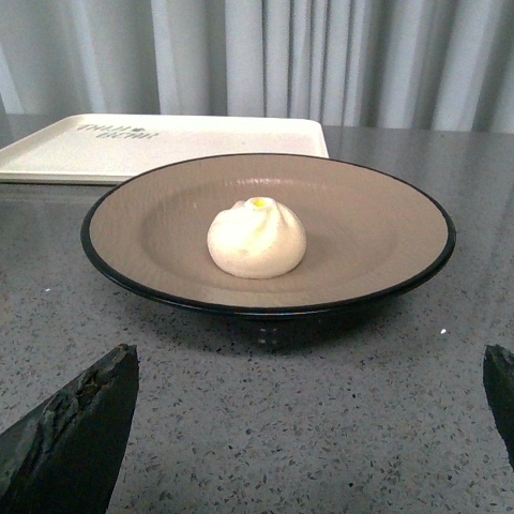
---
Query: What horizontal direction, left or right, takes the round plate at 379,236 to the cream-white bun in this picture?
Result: left
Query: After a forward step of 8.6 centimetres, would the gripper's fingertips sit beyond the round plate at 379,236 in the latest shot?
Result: no
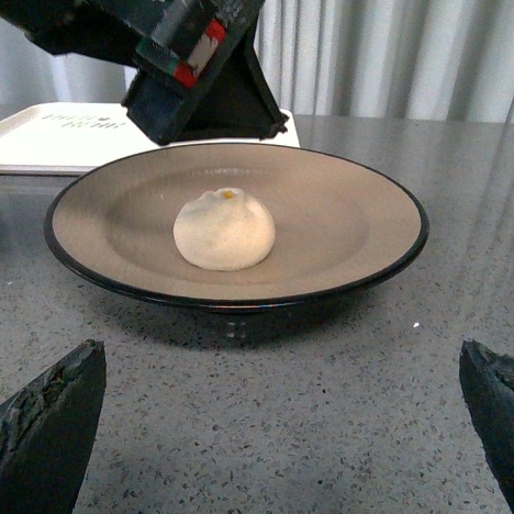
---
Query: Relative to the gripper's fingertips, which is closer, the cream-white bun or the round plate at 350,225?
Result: the cream-white bun
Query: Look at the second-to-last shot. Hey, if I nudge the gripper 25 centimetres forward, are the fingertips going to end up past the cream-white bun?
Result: yes
